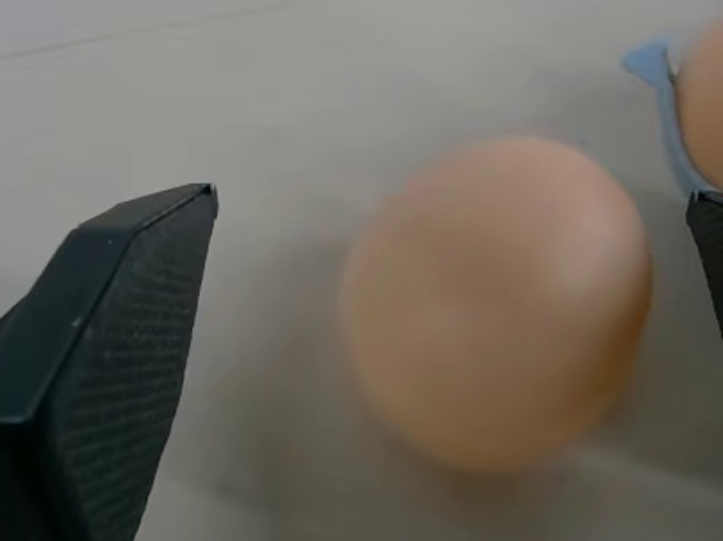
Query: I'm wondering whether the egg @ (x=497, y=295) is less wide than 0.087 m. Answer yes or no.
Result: yes
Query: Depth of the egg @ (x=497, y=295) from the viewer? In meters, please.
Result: Depth: 0.088 m.
